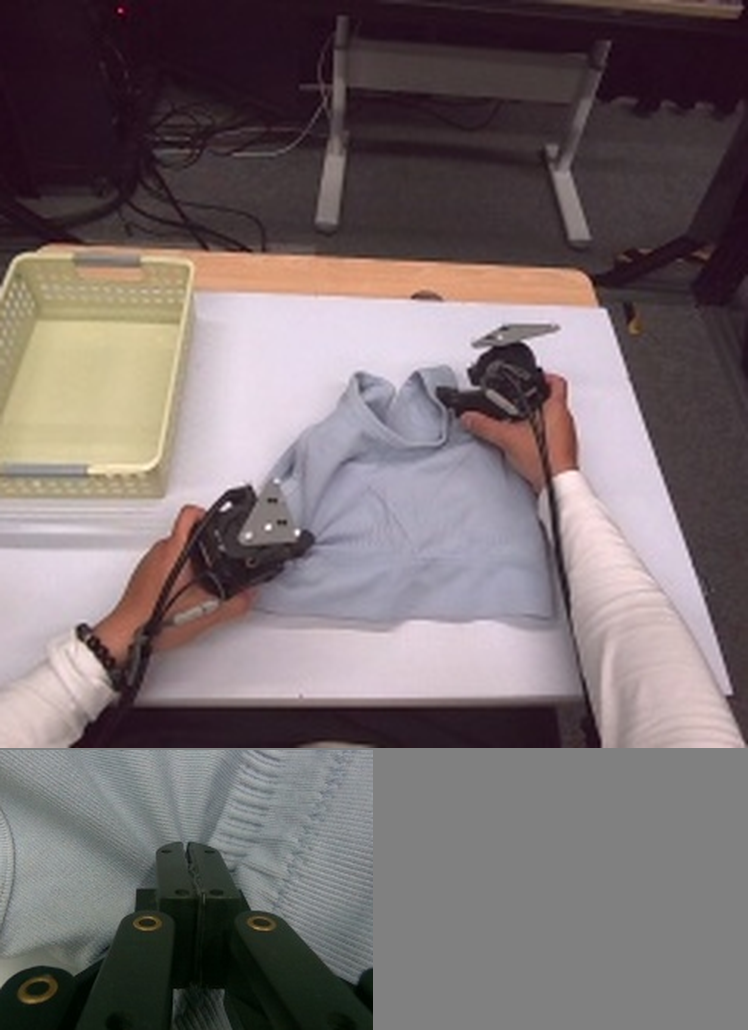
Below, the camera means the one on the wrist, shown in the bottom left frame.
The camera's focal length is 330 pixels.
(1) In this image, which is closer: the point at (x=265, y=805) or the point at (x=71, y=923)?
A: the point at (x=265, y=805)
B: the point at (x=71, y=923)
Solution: B: the point at (x=71, y=923)
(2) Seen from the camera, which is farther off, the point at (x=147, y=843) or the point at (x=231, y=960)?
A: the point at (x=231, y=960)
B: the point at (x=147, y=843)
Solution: B: the point at (x=147, y=843)
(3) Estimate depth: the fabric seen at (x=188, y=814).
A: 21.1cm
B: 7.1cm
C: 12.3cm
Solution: C: 12.3cm
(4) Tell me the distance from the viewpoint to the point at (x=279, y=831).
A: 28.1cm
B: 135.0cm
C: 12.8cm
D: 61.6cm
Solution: C: 12.8cm
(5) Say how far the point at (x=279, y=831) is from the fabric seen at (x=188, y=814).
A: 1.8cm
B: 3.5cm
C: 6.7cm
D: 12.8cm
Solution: B: 3.5cm
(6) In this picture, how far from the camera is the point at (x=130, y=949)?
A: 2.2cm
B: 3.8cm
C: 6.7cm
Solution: C: 6.7cm
